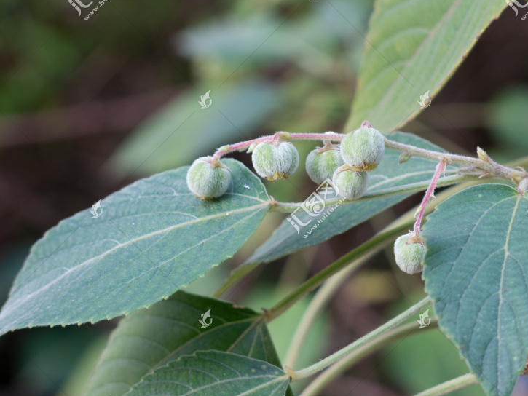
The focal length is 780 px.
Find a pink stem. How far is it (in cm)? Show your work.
Location: (277, 137)
Opposite edges: (216, 150), (344, 135)
Span in the image = √((344 - 216)² + (150 - 135)²) = 129 px
Real span ≈ 2.8 cm
Depth = focal length · real span / span in the image = 780 · 2.8 / 129 = 16.9 cm
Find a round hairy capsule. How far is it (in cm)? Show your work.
Location: (275, 160)
Opposite edges: (253, 161), (299, 159)
Span in the image = √((299 - 253)² + (161 - 159)²) = 46 px
Real span ≈ 1.0 cm
Depth = focal length · real span / span in the image = 780 · 1.0 / 46 = 17.0 cm
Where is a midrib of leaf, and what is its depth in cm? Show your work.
Location: (139, 239)
Opposite edges: (12, 292), (266, 202)
Span in the image = √((266 - 12)² + (292 - 202)²) = 269 px
Real span ≈ 6.1 cm
Depth = focal length · real span / span in the image = 780 · 6.1 / 269 = 17.7 cm
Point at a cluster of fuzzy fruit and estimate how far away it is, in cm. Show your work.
Location: (317, 169)
Opposite edges: (199, 158), (422, 239)
Span in the image = √((422 - 199)² + (239 - 158)²) = 237 px
Real span ≈ 5.1 cm
Depth = focal length · real span / span in the image = 780 · 5.1 / 237 = 16.8 cm
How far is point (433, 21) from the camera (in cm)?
21.6
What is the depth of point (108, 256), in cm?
17.5
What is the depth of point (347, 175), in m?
0.16
